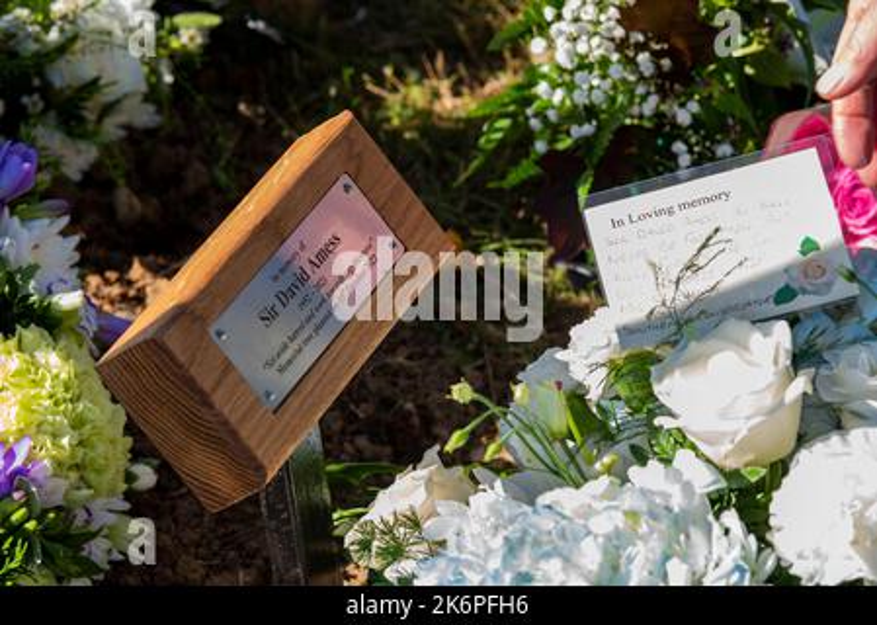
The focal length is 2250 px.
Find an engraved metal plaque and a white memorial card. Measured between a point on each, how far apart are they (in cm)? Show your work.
Engraved metal plaque: at (307, 291), depth ~ 100.5 cm
White memorial card: at (721, 249), depth ~ 103.4 cm
Offset across the image ~ 18.9 cm
Depth offset = 103.4 - 100.5 = 2.9 cm
Total distance = sqrt(offset across the image**2 + depth offset**2) = sqrt(18.9**2 + 2.9**2) = 19.1 cm
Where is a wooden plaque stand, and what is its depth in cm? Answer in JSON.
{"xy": [209, 282], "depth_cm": 96.5}
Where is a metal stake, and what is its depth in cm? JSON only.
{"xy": [301, 520], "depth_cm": 106.7}
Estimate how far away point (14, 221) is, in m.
1.223
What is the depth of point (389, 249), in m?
1.042
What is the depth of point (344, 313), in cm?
102.1
